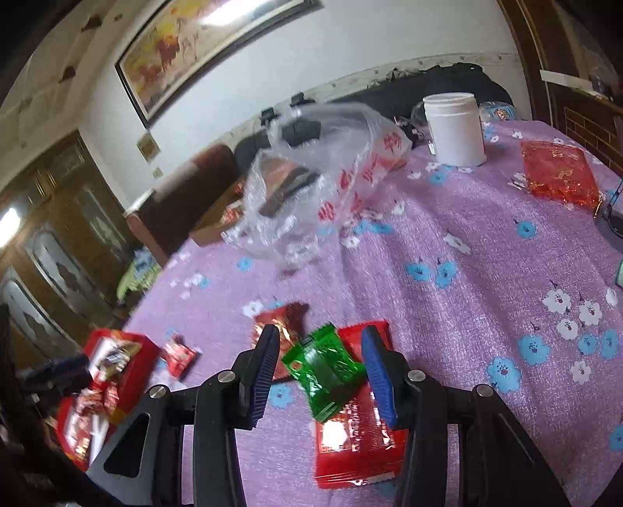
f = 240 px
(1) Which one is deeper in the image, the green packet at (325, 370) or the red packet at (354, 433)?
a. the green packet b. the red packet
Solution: a
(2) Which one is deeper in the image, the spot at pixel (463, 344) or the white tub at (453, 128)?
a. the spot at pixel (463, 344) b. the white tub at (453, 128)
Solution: b
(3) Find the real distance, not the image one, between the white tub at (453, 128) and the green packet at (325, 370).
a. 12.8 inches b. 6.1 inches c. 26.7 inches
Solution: a
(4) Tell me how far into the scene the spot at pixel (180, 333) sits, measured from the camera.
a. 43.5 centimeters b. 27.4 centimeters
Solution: b
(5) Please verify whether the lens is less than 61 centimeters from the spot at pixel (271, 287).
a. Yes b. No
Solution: a
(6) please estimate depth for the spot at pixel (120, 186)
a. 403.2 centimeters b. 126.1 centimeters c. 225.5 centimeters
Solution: c
